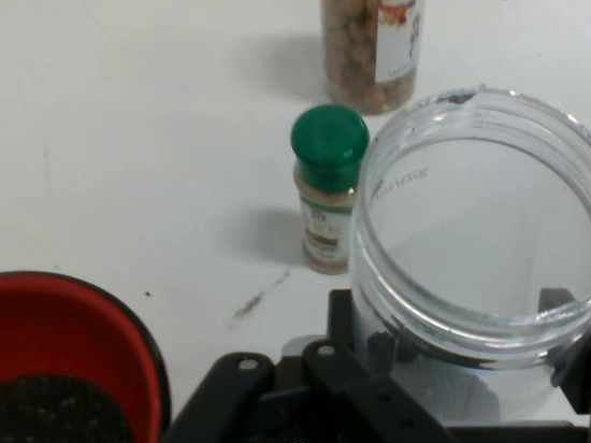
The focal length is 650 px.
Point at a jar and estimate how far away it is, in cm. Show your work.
Position in the image: (371, 27)
Opposite edges: (325, 52), (418, 52)
Size in pixels = 418 - 325 = 93 px
Actual size: about 5.8 cm
Distance = focal length * actual size / size in pixels = 650 * 5.8 / 93 = 40.5 cm
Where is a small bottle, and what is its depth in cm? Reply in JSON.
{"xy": [330, 136], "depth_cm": 29.2}
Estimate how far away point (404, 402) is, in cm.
11.5
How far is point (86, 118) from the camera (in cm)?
43.6
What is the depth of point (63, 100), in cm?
44.4
